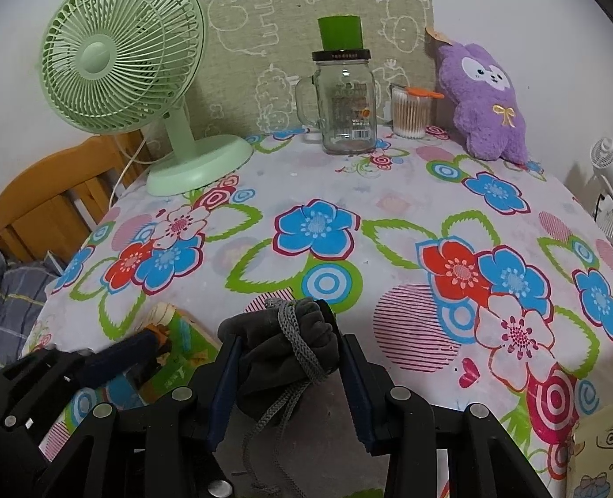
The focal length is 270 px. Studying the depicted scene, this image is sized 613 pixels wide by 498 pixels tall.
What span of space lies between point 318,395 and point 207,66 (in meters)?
0.492

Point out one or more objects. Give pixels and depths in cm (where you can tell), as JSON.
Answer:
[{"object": "green desk fan", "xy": [125, 59]}, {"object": "dark grey drawstring pouch", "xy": [288, 337], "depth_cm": 10.5}, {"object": "purple plush toy", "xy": [487, 103], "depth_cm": 28.3}, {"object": "glass mug jar", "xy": [346, 103]}]

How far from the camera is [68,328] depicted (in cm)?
17.7

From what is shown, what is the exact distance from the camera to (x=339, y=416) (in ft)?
0.394

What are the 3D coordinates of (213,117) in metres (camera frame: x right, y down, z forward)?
(-0.164, -0.243, 0.435)

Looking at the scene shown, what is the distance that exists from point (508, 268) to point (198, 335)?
23.0 centimetres

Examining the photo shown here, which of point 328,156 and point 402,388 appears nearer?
point 402,388

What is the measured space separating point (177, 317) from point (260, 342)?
0.075 m

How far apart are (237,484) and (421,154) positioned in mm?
389

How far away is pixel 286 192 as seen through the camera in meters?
0.286

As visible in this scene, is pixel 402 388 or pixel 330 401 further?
pixel 330 401

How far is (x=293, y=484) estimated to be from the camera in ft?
0.309

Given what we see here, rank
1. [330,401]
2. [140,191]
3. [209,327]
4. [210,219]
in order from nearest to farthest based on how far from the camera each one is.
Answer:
[330,401] → [209,327] → [210,219] → [140,191]

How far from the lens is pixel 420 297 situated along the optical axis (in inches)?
6.64

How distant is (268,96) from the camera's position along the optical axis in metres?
0.415

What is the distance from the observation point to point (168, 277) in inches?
8.35

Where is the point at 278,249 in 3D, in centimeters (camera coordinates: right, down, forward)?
(-2.2, 0.0, 21.9)

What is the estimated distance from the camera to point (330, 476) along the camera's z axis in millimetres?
96
